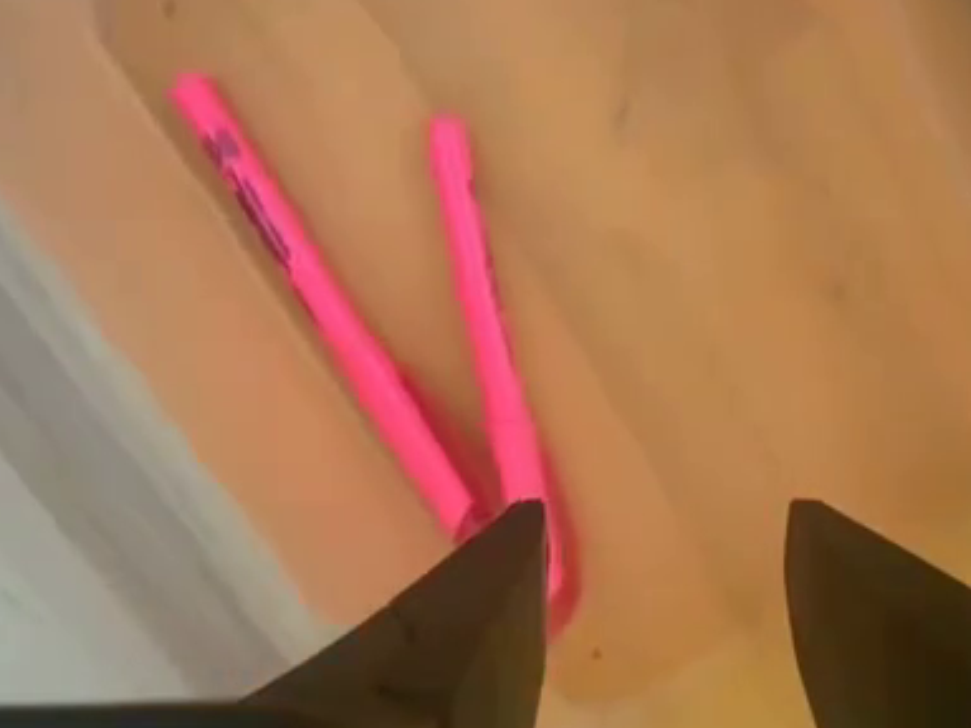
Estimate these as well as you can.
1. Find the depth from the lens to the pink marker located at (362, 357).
Approximately 0.206 metres
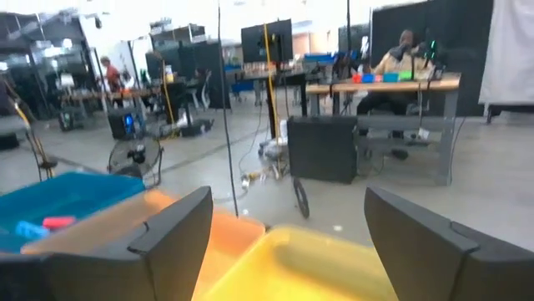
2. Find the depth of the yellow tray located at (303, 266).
Approximately 0.320 metres
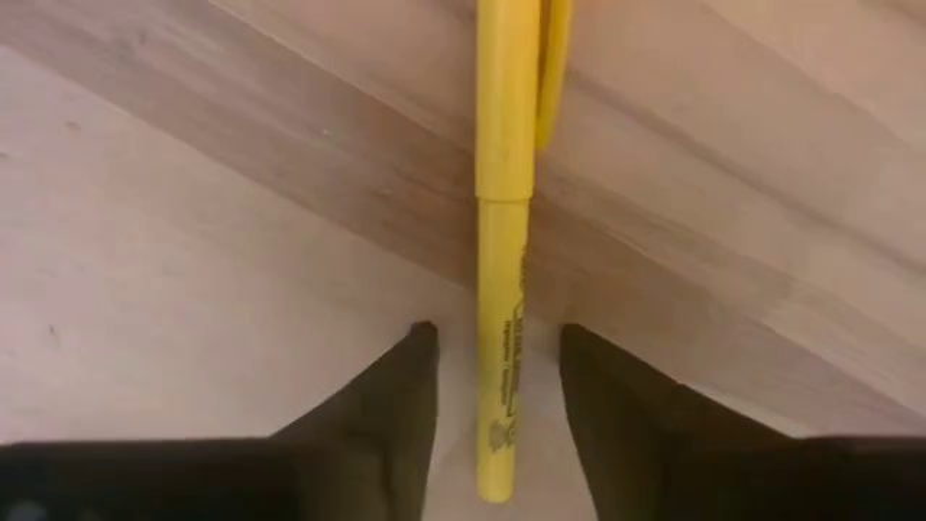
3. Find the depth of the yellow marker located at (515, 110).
Approximately 0.084 metres
